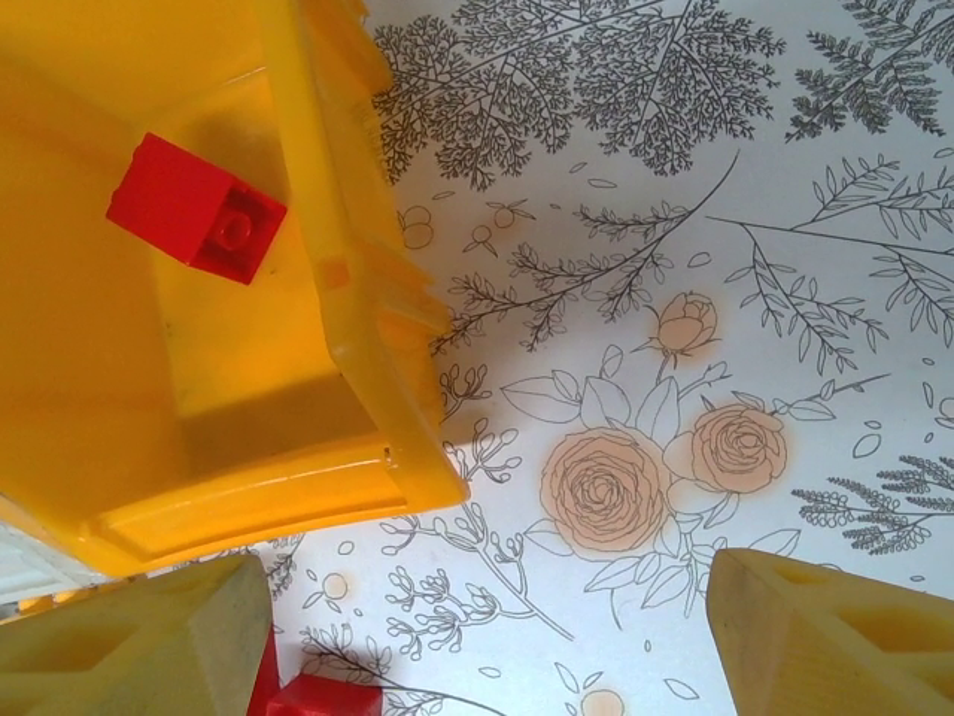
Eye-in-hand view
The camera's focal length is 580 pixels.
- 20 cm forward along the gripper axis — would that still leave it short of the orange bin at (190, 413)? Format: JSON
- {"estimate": false}
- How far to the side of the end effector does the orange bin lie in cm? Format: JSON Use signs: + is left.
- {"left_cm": 10.7}
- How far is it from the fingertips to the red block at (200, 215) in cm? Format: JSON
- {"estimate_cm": 14.8}
